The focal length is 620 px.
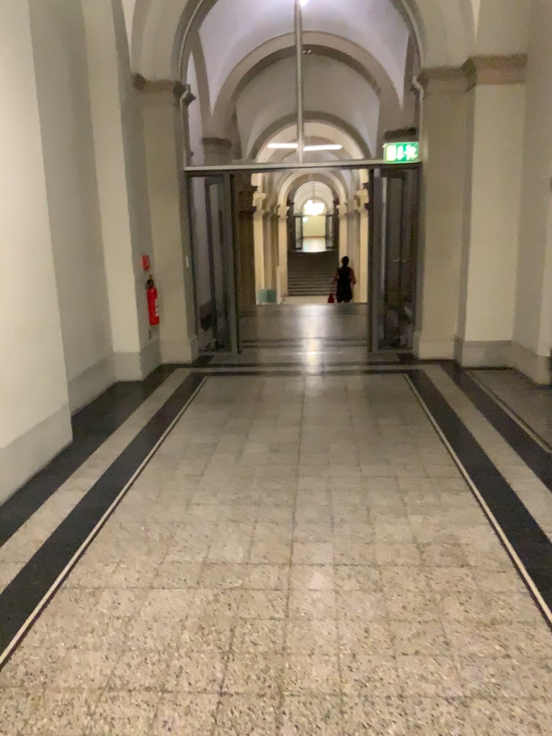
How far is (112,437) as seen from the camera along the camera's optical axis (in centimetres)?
457

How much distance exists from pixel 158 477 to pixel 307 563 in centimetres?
134

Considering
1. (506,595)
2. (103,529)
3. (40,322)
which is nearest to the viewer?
(506,595)

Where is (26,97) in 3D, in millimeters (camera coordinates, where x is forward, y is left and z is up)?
(3742, 1506, 1586)

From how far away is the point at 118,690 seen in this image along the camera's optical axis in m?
2.08

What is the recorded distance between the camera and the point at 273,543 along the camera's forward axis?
301 centimetres

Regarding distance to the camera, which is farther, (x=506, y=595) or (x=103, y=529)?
(x=103, y=529)

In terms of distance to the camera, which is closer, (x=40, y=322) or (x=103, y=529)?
(x=103, y=529)

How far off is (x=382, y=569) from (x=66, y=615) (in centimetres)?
135

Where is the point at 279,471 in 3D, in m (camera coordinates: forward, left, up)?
(3.87, -0.03, -0.70)

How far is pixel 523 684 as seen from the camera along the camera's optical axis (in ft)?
6.74

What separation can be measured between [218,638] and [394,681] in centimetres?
66

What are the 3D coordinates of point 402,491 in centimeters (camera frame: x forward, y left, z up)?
(353, -73, -75)

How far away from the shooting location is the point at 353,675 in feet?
6.97

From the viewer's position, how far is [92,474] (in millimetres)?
3896

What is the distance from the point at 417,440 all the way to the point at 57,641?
2738 mm

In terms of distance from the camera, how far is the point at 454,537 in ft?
9.85

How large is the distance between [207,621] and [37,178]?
2.86m

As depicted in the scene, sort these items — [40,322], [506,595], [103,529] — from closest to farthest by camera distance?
[506,595] < [103,529] < [40,322]

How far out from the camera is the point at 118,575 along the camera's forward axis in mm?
2764

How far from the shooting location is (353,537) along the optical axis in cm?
304

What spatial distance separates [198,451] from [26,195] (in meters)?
1.96
